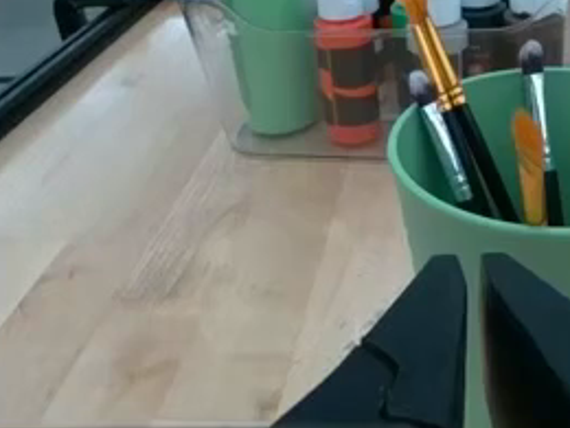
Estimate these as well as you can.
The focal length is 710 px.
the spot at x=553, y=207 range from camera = 8.3 in.
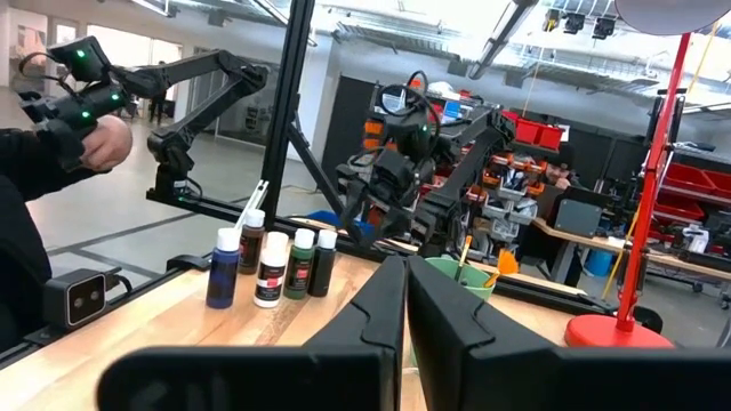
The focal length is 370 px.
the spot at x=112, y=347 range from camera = 14.2 in.
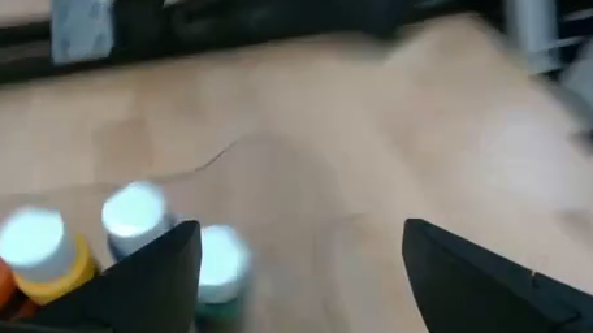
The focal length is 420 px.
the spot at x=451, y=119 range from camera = 15.5 in.
